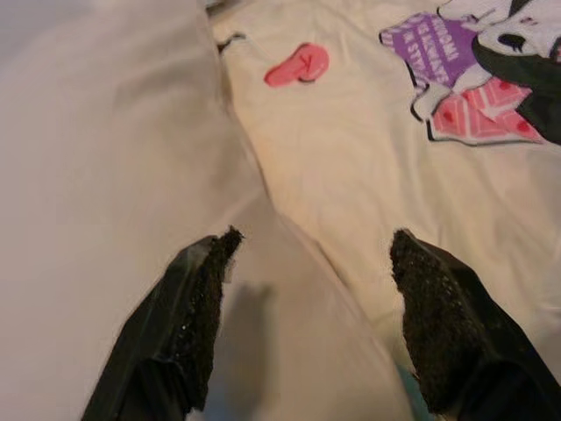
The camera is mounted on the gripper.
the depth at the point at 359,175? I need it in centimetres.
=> 25.7 cm from the camera.
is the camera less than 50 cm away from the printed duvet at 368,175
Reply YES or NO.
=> YES.
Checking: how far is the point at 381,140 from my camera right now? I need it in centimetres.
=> I'd say 26.9 cm.
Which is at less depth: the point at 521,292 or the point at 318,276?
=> The point at 318,276 is closer to the camera.
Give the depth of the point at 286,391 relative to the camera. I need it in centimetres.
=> 12.5 cm from the camera.
